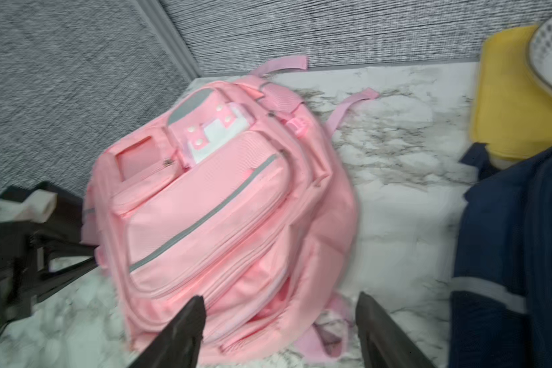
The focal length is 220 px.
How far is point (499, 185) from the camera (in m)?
0.20
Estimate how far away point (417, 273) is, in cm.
21.6
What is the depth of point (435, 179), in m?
0.25
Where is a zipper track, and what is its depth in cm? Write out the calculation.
Location: (154, 254)
Opposite edges: (132, 271), (272, 162)
Size in pixels = sqrt((272 - 132)^2 + (271 - 162)^2) = 177 px
Real size ≈ 18.6 cm
Distance from the camera = focal length * real size / size in pixels = 220 * 18.6 / 177 = 23.1 cm
